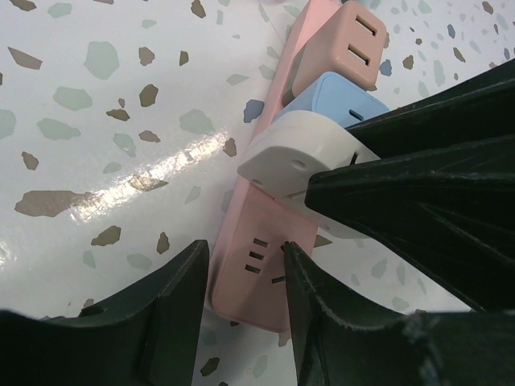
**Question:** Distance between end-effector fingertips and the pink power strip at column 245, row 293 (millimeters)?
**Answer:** roughly 21mm

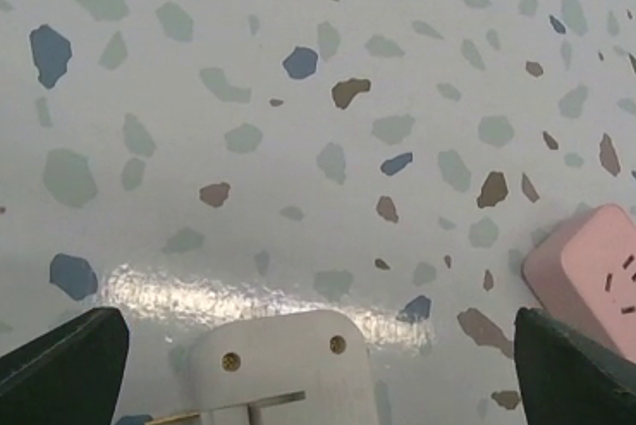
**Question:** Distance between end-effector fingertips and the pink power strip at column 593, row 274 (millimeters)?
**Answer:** roughly 150mm

